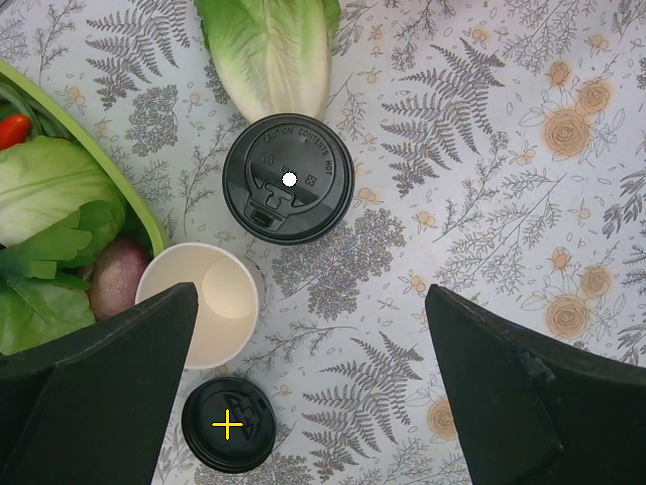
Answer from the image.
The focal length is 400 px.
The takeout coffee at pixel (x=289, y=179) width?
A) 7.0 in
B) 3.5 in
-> B
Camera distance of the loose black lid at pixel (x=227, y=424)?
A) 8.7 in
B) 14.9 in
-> B
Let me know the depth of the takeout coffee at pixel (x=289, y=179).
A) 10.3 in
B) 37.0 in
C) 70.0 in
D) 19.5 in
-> A
